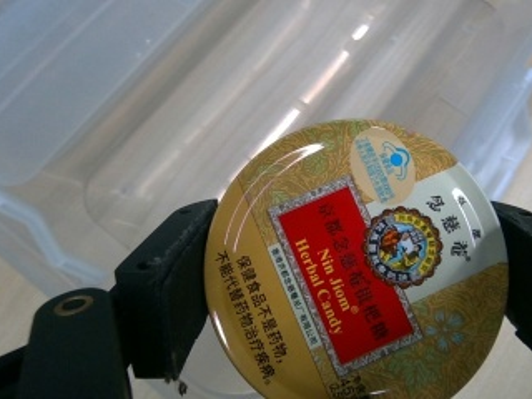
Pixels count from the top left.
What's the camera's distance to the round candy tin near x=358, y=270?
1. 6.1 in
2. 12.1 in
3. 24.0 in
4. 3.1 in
4.

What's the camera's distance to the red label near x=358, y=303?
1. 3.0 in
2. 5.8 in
1.

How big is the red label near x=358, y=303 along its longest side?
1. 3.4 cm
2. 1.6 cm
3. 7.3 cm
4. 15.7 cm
1.

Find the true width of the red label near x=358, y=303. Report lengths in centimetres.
1.4 cm

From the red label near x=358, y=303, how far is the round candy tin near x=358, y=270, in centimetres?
0.7 cm

